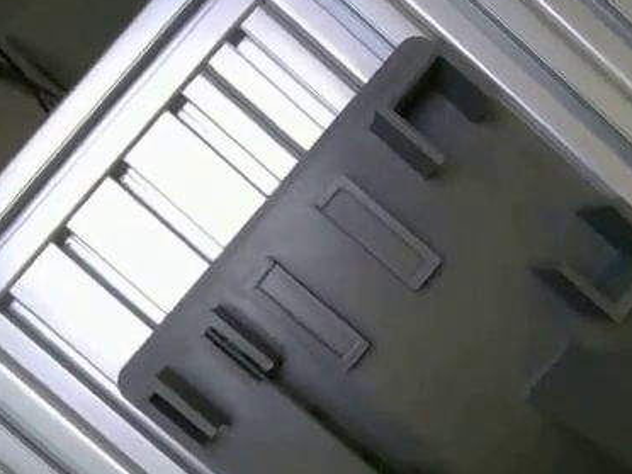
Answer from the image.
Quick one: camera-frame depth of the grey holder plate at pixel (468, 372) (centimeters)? 29.1
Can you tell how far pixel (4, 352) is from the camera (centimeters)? 30.8
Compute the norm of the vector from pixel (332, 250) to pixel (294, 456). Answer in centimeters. 9.3
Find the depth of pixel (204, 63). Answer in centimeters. 31.2
